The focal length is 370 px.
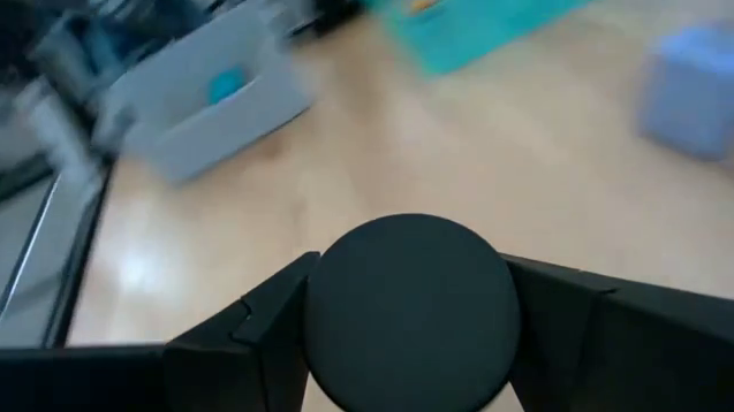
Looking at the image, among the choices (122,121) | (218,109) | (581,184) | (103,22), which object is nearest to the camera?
(581,184)

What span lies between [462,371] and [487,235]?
0.176 m

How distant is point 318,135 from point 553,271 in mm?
307

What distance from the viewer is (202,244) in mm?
326

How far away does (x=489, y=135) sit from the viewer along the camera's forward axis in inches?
11.17

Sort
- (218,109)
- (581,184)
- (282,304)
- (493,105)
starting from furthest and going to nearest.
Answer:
1. (218,109)
2. (493,105)
3. (581,184)
4. (282,304)

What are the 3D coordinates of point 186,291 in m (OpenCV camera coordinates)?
(-0.145, 0.069, 0.299)

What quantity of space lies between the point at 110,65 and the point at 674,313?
63.4 centimetres

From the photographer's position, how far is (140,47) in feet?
1.618

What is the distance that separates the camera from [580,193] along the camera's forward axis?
9.00 inches

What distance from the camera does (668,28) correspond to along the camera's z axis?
28.2 centimetres

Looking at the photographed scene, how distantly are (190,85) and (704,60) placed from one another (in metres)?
0.475

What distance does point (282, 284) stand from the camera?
0.080 metres

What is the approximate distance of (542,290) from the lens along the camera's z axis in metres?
0.072

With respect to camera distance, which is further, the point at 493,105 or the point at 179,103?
the point at 179,103

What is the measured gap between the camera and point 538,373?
7.3cm

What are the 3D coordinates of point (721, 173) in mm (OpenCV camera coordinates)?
(196, -18, 206)

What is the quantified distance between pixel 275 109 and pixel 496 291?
33.9cm

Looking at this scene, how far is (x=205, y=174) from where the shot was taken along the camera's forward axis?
0.390m

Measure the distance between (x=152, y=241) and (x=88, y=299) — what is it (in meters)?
0.074

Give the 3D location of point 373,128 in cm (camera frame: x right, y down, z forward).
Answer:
(0.6, -7.0, 33.7)

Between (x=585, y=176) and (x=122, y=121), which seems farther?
(x=122, y=121)

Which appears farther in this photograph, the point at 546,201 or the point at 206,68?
the point at 206,68
